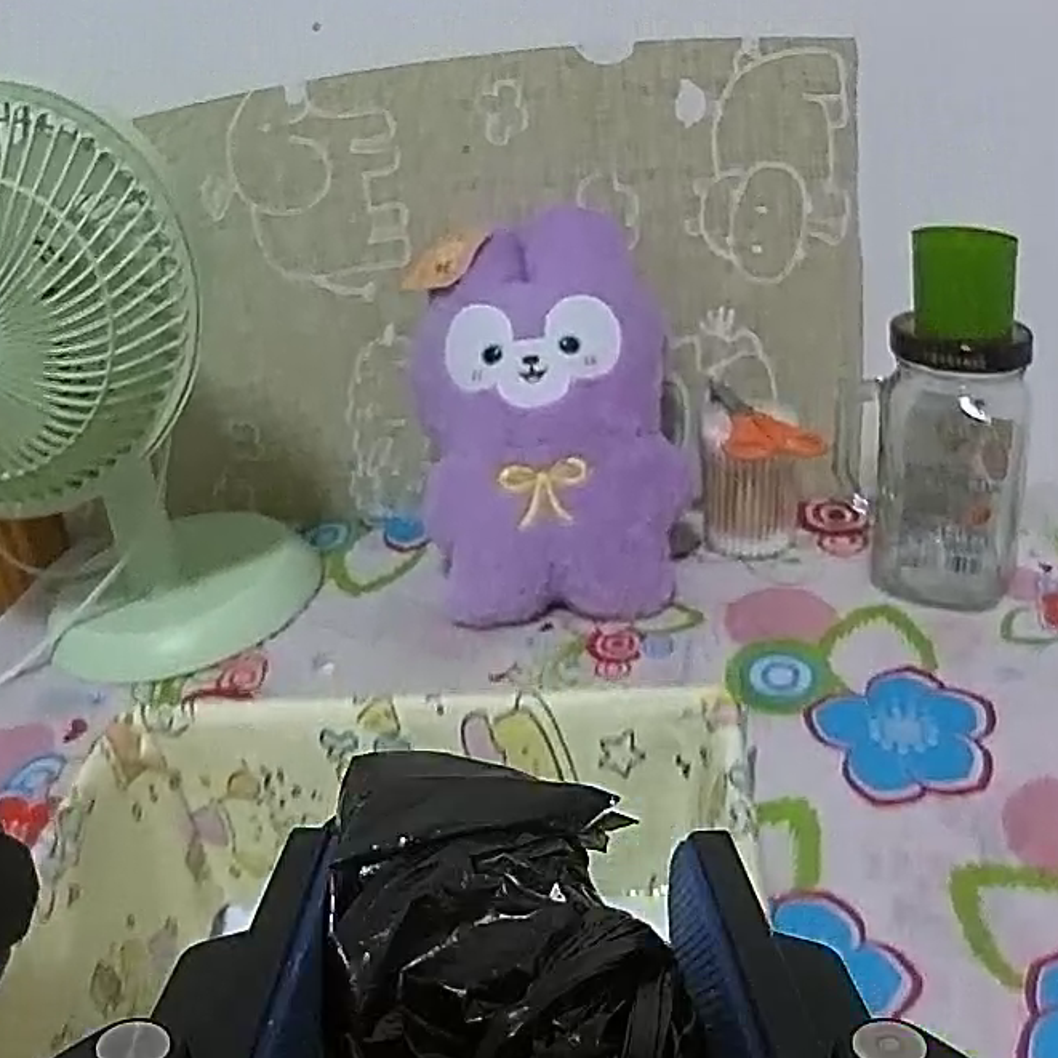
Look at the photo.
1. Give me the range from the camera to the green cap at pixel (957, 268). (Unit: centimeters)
approx. 39.7 cm
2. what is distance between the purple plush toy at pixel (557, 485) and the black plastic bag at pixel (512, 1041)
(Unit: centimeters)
approx. 39.5 cm
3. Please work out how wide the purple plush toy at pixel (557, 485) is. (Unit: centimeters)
approx. 11.9 cm
